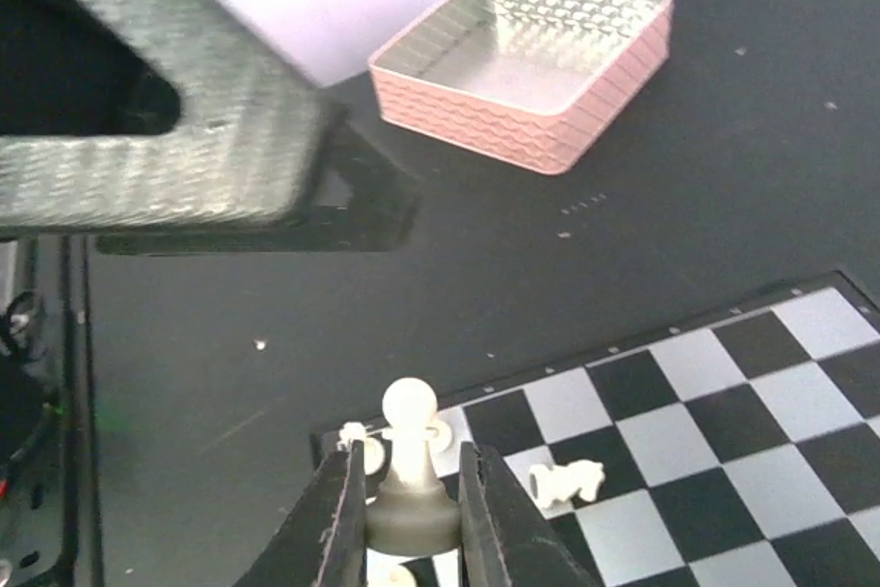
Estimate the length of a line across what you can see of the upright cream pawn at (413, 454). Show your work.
Actual size: about 2.4 cm
Opposite edges: (413, 380), (413, 555)
Size in the image = 555 - 380 = 175 px
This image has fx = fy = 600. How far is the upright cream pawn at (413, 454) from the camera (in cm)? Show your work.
Distance = focal length * actual size / size in the image = 600 * 2.4 / 175 = 8.2 cm
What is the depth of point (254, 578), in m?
0.057
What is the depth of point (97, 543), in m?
0.311
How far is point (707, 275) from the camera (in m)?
0.330
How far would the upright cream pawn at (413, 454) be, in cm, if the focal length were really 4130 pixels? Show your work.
Distance = focal length * actual size / size in the image = 4130 * 2.4 / 175 = 56.6 cm
